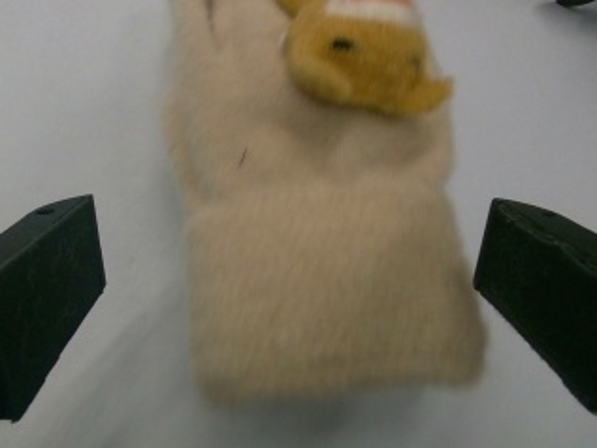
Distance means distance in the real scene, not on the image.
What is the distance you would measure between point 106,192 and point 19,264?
0.083 m

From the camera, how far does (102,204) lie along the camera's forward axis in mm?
141

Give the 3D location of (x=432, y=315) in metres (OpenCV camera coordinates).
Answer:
(0.031, 0.022, 0.099)

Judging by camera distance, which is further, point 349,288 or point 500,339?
point 500,339

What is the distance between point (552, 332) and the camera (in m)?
0.080

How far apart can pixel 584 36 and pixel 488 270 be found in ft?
0.596

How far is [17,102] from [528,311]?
180 millimetres

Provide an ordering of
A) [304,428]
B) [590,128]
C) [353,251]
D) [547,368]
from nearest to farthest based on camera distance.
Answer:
[353,251] → [304,428] → [547,368] → [590,128]

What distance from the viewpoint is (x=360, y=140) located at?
0.147 metres

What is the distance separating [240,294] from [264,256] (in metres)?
0.011

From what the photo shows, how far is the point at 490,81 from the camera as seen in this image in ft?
0.627

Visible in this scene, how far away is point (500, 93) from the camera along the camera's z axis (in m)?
0.190

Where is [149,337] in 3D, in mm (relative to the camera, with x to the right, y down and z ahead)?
(-48, 36, 127)

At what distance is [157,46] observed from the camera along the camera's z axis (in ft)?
0.558

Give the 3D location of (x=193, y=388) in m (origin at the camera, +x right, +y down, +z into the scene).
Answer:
(-0.033, 0.051, 0.124)

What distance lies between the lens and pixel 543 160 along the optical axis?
17.9cm

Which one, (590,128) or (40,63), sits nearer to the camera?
(40,63)

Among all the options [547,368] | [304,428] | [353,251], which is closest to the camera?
[353,251]

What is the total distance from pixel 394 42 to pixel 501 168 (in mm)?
70

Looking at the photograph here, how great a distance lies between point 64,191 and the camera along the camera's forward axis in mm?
140

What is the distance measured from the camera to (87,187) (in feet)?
0.465

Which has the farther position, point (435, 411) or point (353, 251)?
point (435, 411)

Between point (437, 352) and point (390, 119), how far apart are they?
90mm
